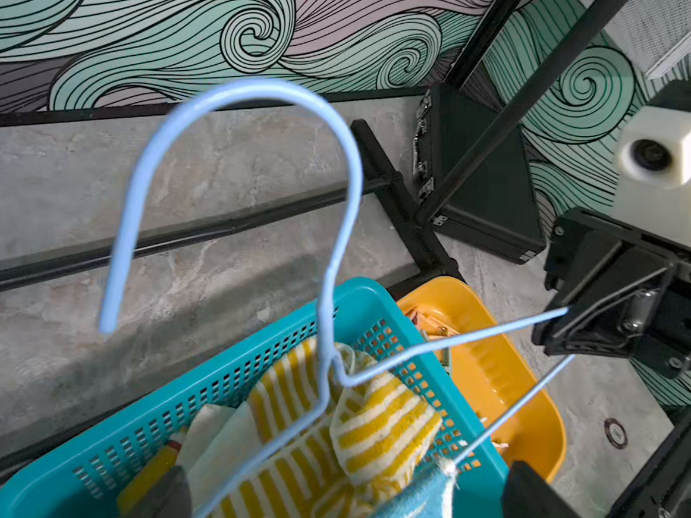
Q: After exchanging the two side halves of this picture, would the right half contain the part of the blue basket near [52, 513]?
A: yes
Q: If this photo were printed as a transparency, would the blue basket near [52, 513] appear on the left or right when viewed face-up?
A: left
